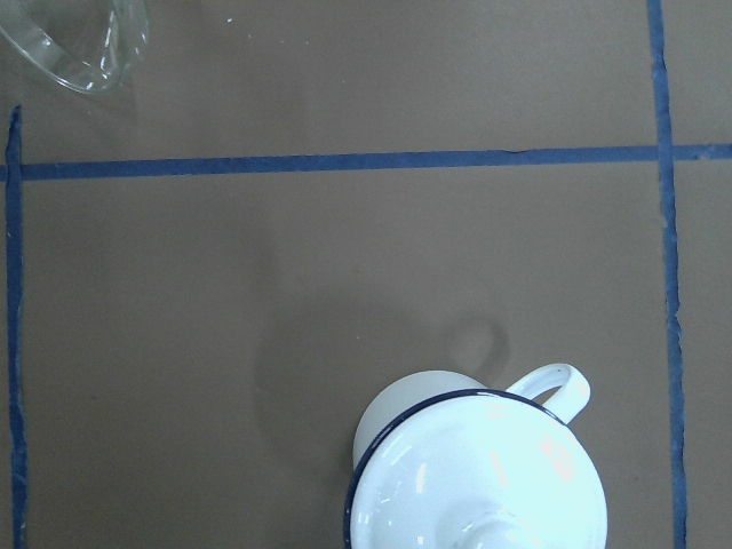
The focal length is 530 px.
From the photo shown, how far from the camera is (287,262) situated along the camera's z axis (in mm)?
319

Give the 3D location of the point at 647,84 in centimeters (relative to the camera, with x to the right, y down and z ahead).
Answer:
(17.6, -12.1, 33.3)

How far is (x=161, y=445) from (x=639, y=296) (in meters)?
0.303

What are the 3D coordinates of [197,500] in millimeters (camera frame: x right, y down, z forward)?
(-100, 131, 313)

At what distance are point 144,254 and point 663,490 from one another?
34.8 cm

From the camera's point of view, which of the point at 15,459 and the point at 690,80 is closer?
the point at 15,459

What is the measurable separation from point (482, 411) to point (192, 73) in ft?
0.828

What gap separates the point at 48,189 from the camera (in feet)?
1.024

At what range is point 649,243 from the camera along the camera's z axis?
0.331 m

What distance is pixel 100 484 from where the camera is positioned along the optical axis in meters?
0.310

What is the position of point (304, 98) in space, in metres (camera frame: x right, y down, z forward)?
(-0.037, -0.108, 0.321)

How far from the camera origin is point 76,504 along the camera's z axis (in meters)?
0.309

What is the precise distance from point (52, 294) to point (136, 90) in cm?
13.0

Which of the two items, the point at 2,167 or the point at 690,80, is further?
the point at 690,80

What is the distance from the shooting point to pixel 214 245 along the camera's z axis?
317mm

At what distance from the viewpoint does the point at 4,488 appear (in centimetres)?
30.6

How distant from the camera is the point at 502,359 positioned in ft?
1.066

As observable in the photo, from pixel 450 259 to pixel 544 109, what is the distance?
0.110 metres

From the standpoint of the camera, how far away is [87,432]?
0.310 m

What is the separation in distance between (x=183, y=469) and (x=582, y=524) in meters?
0.218
